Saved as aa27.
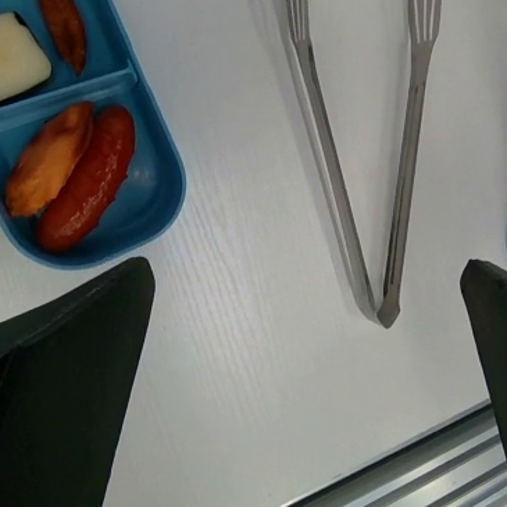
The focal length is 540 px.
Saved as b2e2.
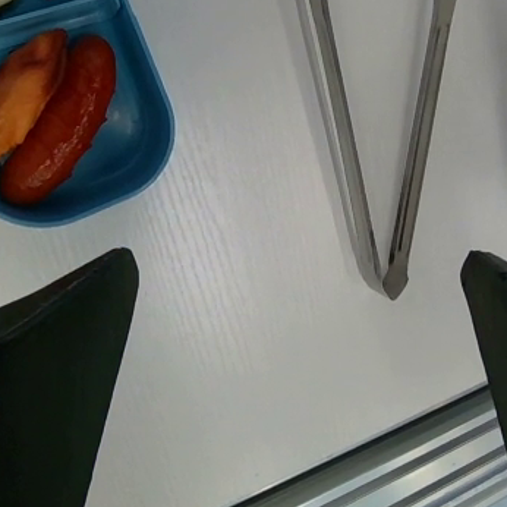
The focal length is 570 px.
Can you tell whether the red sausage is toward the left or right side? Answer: Left.
